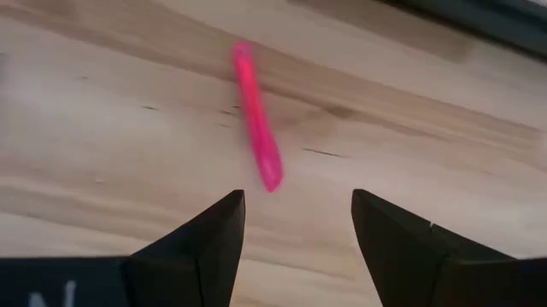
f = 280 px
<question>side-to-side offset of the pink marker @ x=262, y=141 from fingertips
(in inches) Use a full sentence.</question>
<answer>The sideways correction needed to align the end effector with the pink marker @ x=262, y=141 is 0.7 in to the left.</answer>
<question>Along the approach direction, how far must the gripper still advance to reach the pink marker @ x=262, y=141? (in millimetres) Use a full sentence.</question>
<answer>Ignoring sideways offset, the pink marker @ x=262, y=141 is ahead of the fingertips along the gripper's pointing direction by 62 mm.</answer>
